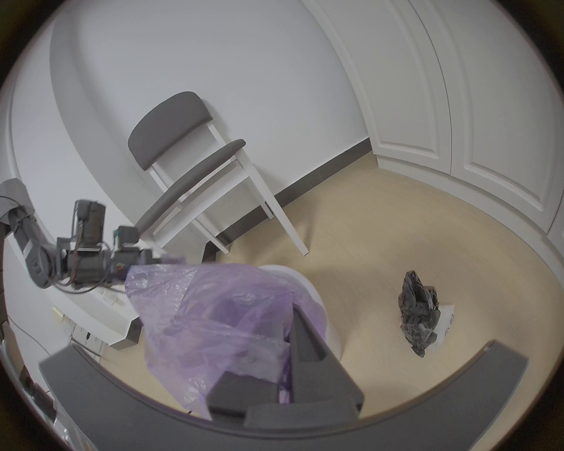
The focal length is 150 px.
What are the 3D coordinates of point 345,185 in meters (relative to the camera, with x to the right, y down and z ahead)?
(0.336, -0.211, 0.743)

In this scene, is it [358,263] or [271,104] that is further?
[271,104]

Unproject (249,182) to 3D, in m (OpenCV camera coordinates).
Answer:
(-0.172, -0.230, 0.781)

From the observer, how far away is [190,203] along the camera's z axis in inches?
13.49

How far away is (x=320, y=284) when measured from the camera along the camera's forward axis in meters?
0.45

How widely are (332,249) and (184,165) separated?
767 millimetres

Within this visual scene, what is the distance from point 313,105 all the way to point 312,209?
556mm

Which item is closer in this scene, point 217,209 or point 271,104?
point 271,104

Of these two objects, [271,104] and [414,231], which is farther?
[271,104]

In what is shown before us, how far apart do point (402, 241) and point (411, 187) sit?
0.964 feet

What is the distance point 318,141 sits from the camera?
30.17 inches

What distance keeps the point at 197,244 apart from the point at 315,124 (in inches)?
36.67

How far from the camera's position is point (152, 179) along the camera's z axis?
24.12 inches

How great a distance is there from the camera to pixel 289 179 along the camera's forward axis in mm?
829

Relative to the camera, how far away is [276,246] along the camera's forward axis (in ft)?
2.23

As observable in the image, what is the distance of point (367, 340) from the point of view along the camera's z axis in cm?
27.1

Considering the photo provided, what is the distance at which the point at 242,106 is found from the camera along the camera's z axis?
58.4 cm

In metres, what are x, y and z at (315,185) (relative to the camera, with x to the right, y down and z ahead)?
(0.207, -0.245, 0.889)

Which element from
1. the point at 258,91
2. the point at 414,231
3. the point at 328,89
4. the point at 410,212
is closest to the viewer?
the point at 414,231

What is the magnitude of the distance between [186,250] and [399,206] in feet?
3.14

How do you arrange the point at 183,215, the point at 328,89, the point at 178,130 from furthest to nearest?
the point at 328,89, the point at 178,130, the point at 183,215

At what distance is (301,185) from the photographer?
2.836 ft

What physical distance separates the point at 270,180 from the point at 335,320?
705mm
